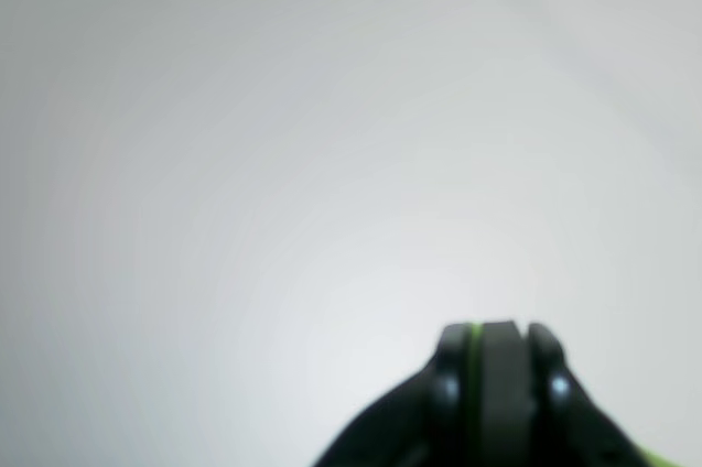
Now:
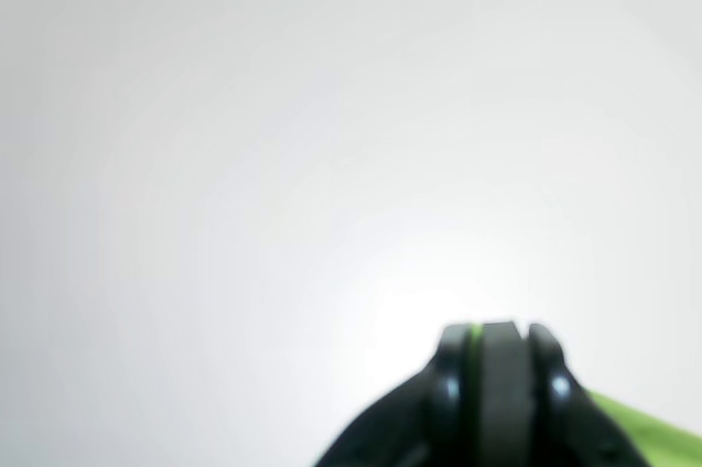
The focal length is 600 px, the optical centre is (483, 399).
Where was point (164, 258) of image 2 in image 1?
[56, 314]
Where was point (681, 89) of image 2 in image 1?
[607, 117]
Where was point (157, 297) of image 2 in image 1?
[46, 357]
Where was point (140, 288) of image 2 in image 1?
[28, 347]
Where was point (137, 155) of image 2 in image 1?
[28, 204]
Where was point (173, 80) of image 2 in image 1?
[70, 122]
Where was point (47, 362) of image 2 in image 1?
out of view
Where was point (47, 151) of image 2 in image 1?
out of view
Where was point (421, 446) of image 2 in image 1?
on the gripper
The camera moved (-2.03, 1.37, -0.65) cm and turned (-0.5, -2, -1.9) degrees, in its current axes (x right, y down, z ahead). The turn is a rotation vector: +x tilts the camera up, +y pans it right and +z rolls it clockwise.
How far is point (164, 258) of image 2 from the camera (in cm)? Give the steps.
In image 1: (56, 314)
Lens distortion: small
With the camera's turn undone = (56, 314) rotated by (0.5, 2, 1.9) degrees = (89, 297)
Shift in x = 89 - 164 = -75 px
Pixels from centre = 89 - 483 = -394 px
Depth = (focal length * move right - pixels from centre * move ahead) / shift = (600 * (-2.03) - (-394) * (-0.65)) / (-75) = (-1218 - 256.1) / (-75) = -1474.1 / (-75) = 19.7 cm
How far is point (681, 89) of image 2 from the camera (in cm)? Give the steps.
In image 1: (607, 117)
Lens distortion: small
With the camera's turn undone = (607, 117) rotated by (0.5, 2, 1.9) degrees = (639, 113)
Shift in x = 639 - 681 = -42 px
Pixels from centre = 639 - 483 = 156 px
Depth = (focal length * move right - pixels from centre * move ahead) / shift = (600 * (-2.03) - 156 * (-0.65)) / (-42) = (-1218 - (-101.4)) / (-42) = -1116.6 / (-42) = 26.6 cm
